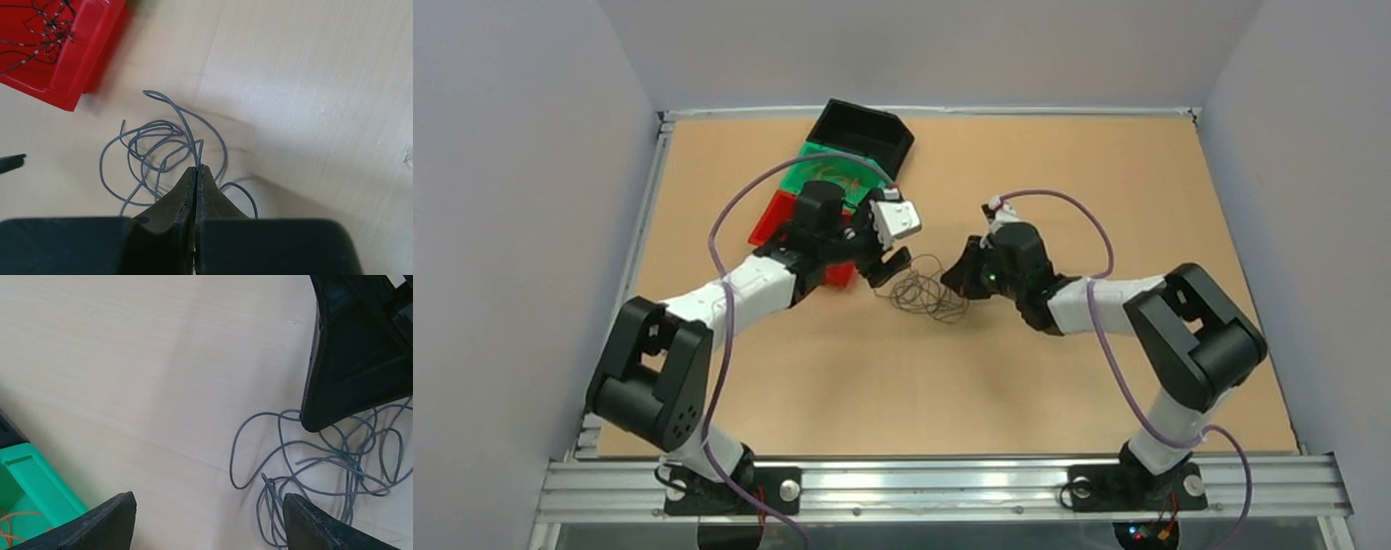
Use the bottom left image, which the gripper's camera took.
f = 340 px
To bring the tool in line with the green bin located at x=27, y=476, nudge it left.
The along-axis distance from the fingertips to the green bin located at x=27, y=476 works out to 7.6 cm.
